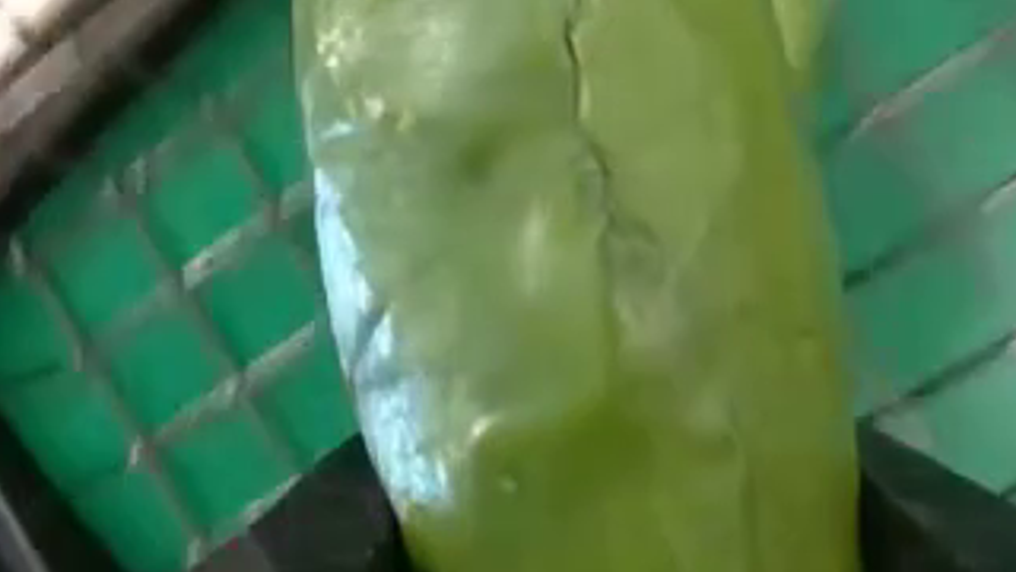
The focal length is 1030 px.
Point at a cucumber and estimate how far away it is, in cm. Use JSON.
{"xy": [582, 290], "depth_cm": 7.6}
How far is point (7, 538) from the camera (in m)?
0.23
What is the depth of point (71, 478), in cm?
24.0
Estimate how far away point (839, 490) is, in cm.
8.1
